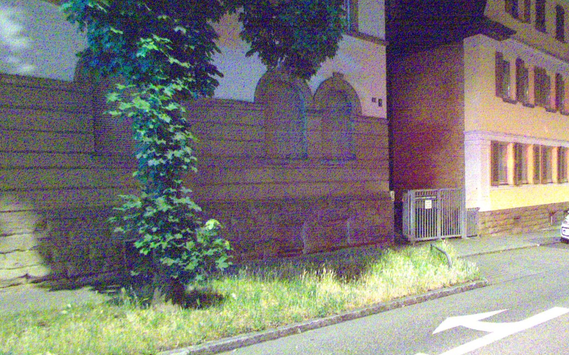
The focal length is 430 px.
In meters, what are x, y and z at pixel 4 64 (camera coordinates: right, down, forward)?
(-4.00, -1.55, 6.61)

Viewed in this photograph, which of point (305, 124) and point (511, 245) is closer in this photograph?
point (305, 124)

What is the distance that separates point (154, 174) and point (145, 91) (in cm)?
88

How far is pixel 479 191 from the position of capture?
46.6 feet

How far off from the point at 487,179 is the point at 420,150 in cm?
283

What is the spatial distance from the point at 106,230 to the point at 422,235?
28.7 feet

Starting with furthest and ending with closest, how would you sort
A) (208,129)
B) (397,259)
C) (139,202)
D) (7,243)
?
(208,129) → (397,259) → (7,243) → (139,202)

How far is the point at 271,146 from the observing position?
30.7 ft

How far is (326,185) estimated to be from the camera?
32.9 feet

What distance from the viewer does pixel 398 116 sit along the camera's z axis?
671 inches

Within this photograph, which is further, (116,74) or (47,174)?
(47,174)

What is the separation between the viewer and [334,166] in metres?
10.2

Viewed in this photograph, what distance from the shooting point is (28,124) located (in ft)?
21.9

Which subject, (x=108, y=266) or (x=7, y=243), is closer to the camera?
(x=7, y=243)

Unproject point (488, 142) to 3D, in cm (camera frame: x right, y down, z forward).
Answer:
(702, -118, 1428)

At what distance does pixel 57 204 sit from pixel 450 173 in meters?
12.6

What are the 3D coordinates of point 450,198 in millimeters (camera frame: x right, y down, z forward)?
(6040, 708, 15132)

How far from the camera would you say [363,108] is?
10831 mm

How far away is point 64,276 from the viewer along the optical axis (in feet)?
22.6

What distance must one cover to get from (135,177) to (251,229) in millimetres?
3947

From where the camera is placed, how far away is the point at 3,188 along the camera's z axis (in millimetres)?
6514

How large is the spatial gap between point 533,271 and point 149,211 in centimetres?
757

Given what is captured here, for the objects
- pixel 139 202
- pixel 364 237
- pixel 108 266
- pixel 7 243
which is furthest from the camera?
pixel 364 237
